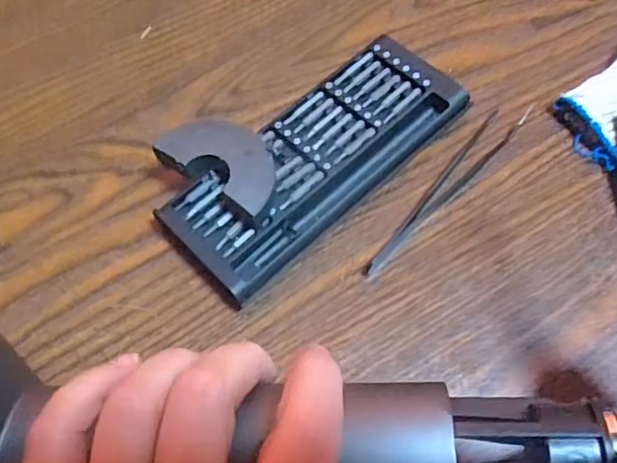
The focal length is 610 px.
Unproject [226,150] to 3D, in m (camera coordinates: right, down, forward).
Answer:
(-0.037, -0.037, 0.278)

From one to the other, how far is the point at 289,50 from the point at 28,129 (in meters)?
0.147

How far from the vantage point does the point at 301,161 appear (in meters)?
0.292

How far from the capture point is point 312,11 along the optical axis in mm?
351

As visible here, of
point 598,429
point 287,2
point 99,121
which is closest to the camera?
point 598,429

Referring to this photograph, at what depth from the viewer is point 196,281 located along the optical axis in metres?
0.283

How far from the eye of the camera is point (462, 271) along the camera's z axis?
0.279 metres

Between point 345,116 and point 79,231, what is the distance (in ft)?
0.469

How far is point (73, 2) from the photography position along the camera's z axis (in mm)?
364

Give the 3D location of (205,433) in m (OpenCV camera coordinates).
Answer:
(-0.025, 0.050, 0.149)

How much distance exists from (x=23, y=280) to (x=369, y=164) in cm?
17.4

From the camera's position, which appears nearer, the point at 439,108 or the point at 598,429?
the point at 598,429

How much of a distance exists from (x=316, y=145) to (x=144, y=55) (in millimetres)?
121

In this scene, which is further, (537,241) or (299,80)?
(299,80)

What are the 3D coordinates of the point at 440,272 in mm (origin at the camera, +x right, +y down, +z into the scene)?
(61, 19, 279)

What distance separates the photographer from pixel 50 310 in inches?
11.01

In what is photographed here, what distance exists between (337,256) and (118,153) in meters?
0.126

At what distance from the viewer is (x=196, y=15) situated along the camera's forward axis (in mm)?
355

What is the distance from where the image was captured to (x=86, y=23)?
14.06 inches

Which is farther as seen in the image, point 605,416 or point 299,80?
point 299,80

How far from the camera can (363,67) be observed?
1.033 feet

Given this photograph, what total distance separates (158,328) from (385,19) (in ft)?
0.697

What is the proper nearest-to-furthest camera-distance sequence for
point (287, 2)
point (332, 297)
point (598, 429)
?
point (598, 429) < point (332, 297) < point (287, 2)
